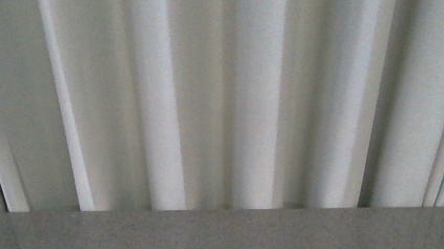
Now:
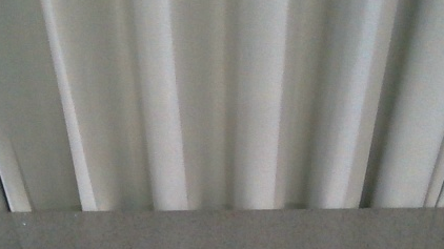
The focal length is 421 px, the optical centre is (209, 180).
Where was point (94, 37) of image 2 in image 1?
[91, 37]
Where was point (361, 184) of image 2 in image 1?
[360, 183]
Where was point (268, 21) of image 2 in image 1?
[266, 20]
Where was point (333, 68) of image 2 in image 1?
[330, 67]
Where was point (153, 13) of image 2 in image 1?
[150, 12]
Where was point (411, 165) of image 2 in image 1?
[410, 164]
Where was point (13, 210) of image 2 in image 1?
[11, 210]
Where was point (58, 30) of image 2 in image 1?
[55, 30]
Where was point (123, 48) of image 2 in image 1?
[121, 48]
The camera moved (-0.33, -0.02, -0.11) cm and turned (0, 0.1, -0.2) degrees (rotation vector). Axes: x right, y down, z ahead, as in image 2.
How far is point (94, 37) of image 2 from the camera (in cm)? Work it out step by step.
In image 1: (91, 37)
Lens distortion: small
Corrected for the turn = (91, 37) rotated by (0, -0.1, 0.2) degrees = (91, 37)
Shift in x = 91 - 94 = -3 px, too small to triangulate
Depth by eye ≈ 56.0 cm
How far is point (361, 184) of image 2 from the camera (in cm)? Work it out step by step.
In image 1: (360, 183)
Lens distortion: small
Corrected for the turn = (360, 183) rotated by (0, -0.1, 0.2) degrees = (359, 184)
Shift in x = 359 - 361 = -2 px, too small to triangulate
Depth by eye ≈ 66.3 cm
